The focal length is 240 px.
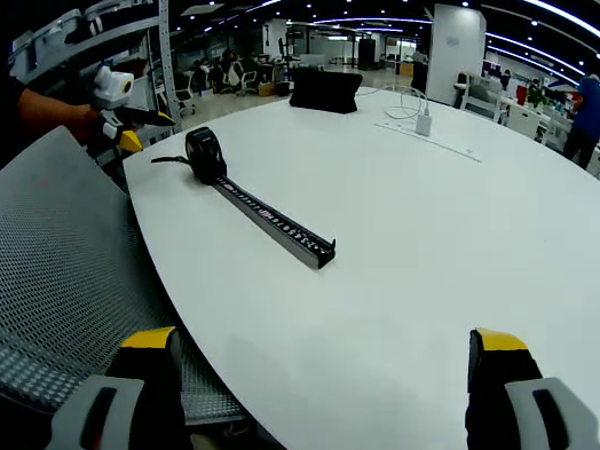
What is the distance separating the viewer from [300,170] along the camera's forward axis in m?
0.40

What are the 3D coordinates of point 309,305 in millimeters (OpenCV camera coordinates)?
(8, 72, 211)

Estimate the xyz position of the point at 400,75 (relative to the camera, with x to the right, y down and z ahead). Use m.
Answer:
(2.425, -3.726, 4.819)

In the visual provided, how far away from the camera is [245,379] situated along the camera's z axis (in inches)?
6.28

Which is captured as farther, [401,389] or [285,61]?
[285,61]

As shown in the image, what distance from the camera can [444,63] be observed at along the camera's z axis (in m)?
3.57

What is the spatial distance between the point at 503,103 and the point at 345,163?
10.975 ft

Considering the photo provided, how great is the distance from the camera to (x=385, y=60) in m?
5.08

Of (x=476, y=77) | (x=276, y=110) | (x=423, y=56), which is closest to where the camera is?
(x=276, y=110)

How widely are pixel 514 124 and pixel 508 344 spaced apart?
11.565 feet

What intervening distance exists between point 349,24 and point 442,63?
2965 mm

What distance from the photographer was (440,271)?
226 millimetres

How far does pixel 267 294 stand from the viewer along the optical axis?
22.2cm

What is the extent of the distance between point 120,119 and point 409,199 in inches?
21.19

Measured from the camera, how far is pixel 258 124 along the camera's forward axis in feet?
2.06

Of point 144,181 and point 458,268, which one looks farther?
point 144,181

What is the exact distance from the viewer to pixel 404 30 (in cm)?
430.2

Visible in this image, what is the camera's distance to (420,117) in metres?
0.51

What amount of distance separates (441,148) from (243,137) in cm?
47.1

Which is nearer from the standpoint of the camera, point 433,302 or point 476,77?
point 433,302

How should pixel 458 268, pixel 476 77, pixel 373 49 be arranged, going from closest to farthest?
pixel 458 268 → pixel 476 77 → pixel 373 49

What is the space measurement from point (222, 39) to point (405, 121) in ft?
21.11

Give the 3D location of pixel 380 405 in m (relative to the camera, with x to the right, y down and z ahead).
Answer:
(0.057, 0.135, 0.136)
